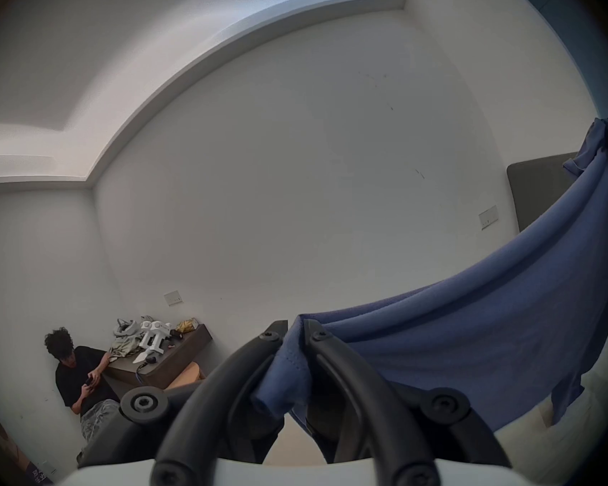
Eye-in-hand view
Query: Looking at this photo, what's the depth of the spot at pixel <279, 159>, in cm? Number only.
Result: 102.0
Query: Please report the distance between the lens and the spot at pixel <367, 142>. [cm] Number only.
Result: 94.5
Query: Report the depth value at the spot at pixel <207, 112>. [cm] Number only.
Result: 102.0
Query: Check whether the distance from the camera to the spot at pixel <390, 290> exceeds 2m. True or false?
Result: False
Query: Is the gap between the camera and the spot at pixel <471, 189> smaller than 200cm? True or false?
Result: True
